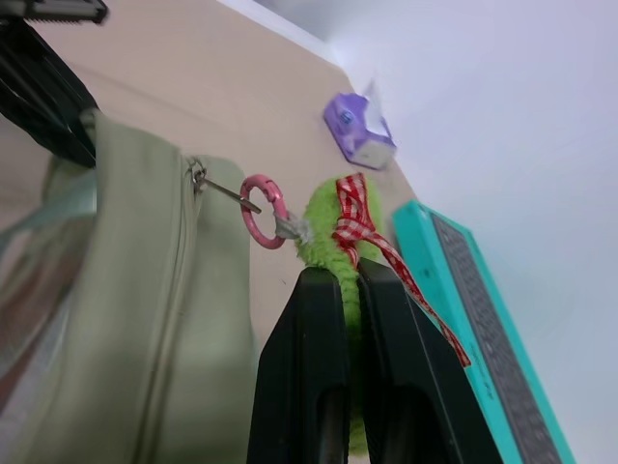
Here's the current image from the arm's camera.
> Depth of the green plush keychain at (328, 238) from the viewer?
9.4 centimeters
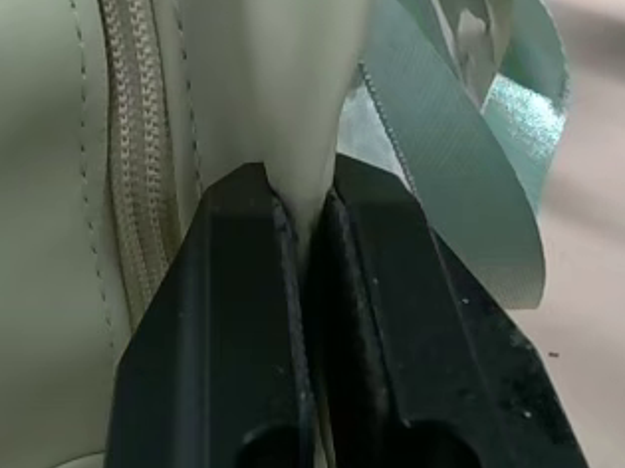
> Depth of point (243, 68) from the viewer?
9.2 centimeters
